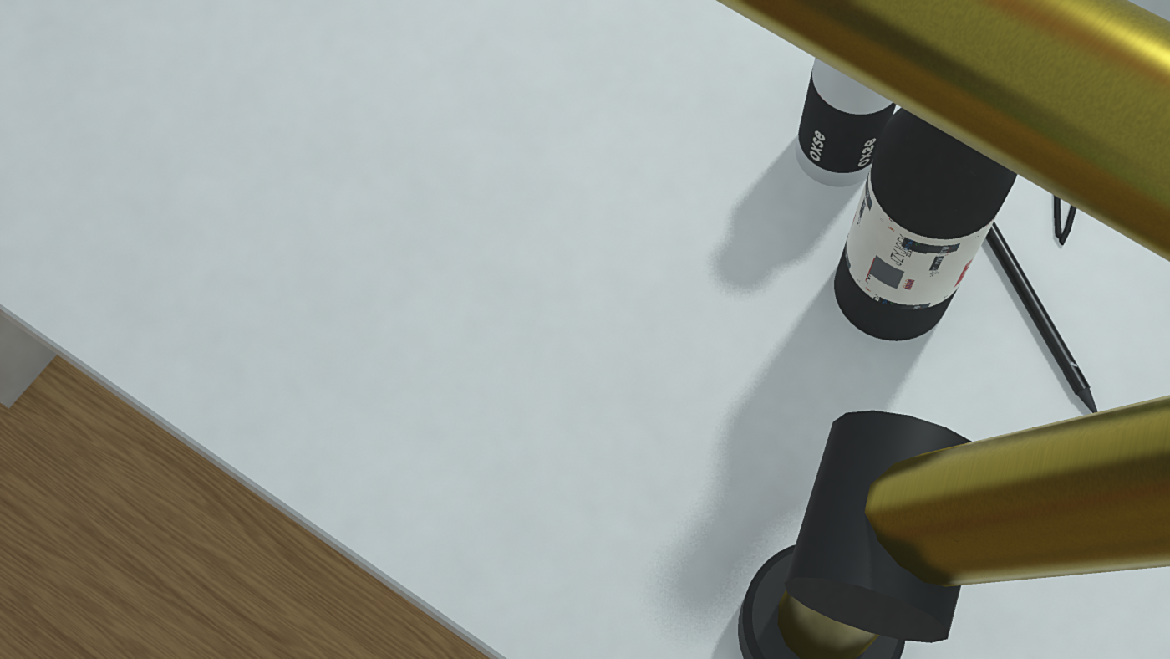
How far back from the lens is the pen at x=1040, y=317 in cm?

About 70 cm.

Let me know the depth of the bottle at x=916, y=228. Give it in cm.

About 59 cm.

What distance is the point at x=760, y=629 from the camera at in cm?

About 61 cm.

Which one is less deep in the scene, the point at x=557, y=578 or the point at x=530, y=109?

The point at x=557, y=578.

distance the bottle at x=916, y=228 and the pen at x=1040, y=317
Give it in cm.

About 14 cm.

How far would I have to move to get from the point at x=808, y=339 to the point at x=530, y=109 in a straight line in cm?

About 20 cm.

